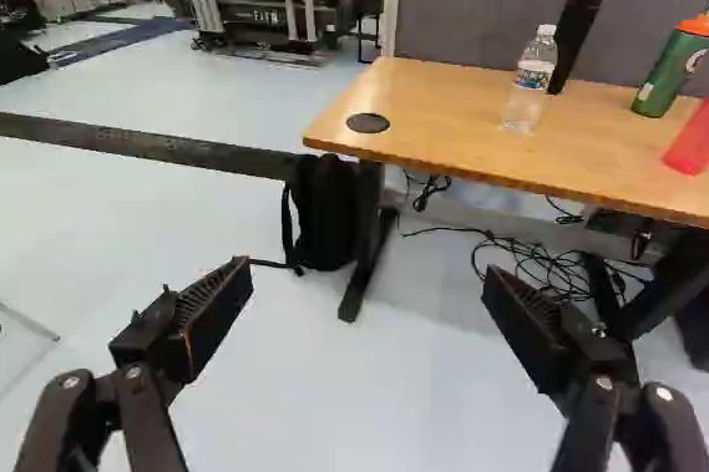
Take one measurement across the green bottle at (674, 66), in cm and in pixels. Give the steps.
Real size: about 7.2 cm
Edges: (659, 57), (689, 75)
Size in the image = sqrt((689 - 659)^2 + (75 - 57)^2) = 35 px
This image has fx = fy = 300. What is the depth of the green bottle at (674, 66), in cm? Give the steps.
Distance from the camera = focal length * real size / size in the image = 300 * 7.2 / 35 = 61.7 cm
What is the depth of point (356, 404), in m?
0.834
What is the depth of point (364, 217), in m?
0.995
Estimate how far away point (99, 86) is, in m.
2.559
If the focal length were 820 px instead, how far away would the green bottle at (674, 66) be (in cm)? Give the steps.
Distance from the camera = focal length * real size / size in the image = 820 * 7.2 / 35 = 168.7 cm
